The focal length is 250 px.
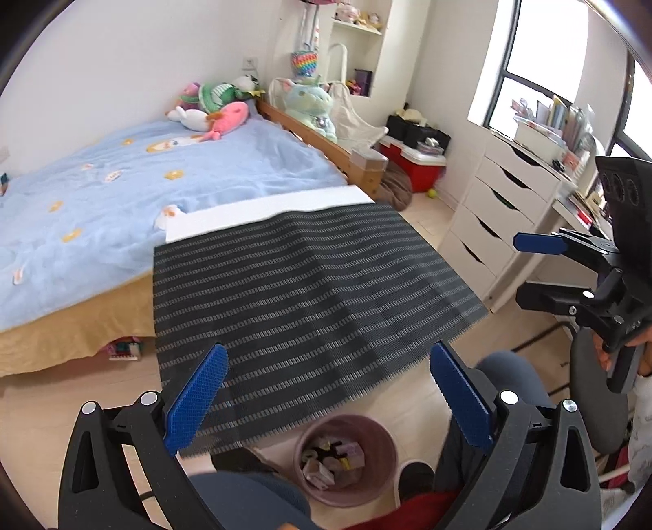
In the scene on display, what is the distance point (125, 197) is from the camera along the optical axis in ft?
1.666

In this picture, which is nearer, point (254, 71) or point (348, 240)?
point (348, 240)

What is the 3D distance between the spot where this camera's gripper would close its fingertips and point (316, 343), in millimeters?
134

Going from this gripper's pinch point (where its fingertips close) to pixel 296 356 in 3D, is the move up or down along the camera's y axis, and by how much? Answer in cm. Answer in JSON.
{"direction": "down", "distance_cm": 4.7}

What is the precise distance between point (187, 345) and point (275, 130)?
88.3 cm

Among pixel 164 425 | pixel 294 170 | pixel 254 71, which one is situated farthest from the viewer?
pixel 254 71

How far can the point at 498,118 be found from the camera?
121.2cm

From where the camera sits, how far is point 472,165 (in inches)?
52.83

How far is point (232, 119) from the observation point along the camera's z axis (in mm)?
898

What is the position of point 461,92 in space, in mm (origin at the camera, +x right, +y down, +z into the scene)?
(875, -1224, 1159)

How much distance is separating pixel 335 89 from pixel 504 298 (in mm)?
1430

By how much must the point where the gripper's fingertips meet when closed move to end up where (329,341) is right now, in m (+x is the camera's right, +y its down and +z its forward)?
(0.000, 0.035, 0.131)

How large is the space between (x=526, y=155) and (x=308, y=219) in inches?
33.54

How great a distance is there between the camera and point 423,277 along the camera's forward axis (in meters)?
0.351

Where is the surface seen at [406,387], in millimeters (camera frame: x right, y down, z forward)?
(246, 355, 720)

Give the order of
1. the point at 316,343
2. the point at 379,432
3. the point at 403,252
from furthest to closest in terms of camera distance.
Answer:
the point at 379,432 → the point at 403,252 → the point at 316,343

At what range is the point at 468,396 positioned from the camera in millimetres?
73

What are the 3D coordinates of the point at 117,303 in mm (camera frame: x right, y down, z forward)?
(-472, 60, 409)

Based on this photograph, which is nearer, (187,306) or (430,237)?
(187,306)

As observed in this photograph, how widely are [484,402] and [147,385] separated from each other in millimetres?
845

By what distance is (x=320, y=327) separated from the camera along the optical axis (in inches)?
10.73

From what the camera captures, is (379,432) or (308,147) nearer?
(379,432)

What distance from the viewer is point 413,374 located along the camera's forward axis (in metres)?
0.753

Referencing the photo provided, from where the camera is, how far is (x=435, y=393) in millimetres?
713

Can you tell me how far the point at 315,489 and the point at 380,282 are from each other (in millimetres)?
498

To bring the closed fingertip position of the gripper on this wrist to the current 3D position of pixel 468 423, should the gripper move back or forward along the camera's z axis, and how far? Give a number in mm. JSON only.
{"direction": "back", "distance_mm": 62}

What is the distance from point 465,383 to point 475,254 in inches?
42.82
